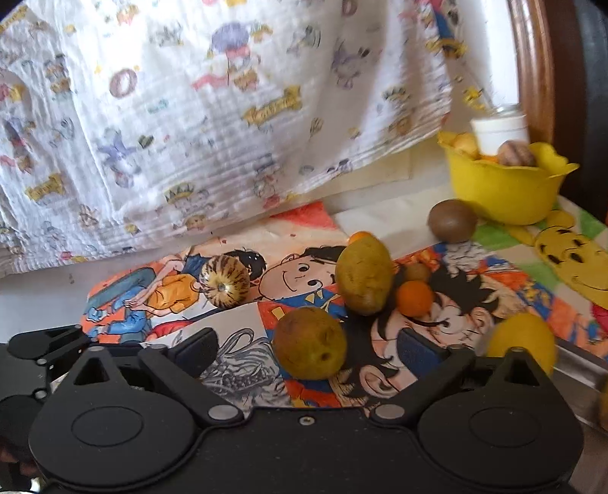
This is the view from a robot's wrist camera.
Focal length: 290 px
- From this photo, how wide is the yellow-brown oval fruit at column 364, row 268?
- 5.1 centimetres
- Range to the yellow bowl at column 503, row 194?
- 27.8 centimetres
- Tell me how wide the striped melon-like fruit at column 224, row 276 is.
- 4.7 centimetres
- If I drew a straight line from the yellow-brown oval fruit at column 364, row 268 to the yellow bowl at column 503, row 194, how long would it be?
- 21.6 centimetres
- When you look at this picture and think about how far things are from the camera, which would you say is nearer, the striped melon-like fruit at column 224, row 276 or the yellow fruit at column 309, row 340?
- The yellow fruit
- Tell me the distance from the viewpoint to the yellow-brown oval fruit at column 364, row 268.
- 23.0 centimetres
